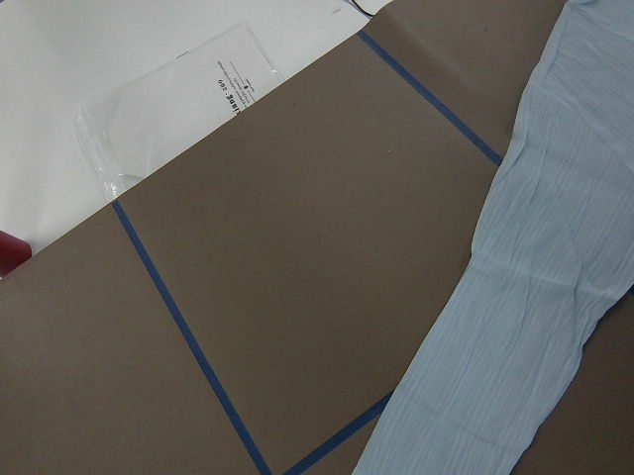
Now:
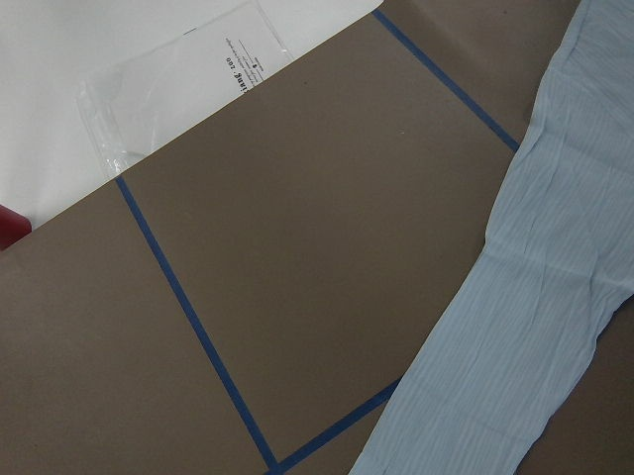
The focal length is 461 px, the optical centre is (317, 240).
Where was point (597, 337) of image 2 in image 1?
[583, 346]
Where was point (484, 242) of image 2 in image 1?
[470, 256]
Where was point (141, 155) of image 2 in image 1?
[137, 178]
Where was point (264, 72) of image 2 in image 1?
[254, 93]
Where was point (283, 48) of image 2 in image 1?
[273, 69]
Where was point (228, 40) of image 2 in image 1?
[219, 62]
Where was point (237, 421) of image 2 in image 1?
[234, 438]
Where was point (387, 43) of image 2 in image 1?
[372, 63]
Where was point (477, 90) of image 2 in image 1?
[460, 107]
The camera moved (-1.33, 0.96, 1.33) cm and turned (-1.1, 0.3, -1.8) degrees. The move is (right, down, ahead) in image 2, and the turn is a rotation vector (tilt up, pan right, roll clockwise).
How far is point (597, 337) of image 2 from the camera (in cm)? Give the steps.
In image 1: (583, 346)
Lens distortion: small
With the camera's turn undone = (583, 346) rotated by (1.1, -0.3, 1.8) degrees = (575, 345)
Parallax in x = 575 - 597 = -22 px
Pixels from centre = 575 - 317 = 258 px
Depth = (focal length * move right - pixels from centre * move ahead) / parallax = (461 * (-1.33) - 258 * 1.33) / (-22) = (-613.13 - 343.14) / (-22) = -956.27 / (-22) = 43.5 cm
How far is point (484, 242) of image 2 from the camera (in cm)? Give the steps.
In image 1: (470, 256)
Lens distortion: small
With the camera's turn undone = (470, 256) rotated by (1.1, -0.3, 1.8) degrees = (467, 252)
Parallax in x = 467 - 484 = -17 px
Pixels from centre = 467 - 317 = 150 px
Depth = (focal length * move right - pixels from centre * move ahead) / parallax = (461 * (-1.33) - 150 * 1.33) / (-17) = (-613.13 - 199.5) / (-17) = -812.63 / (-17) = 47.8 cm
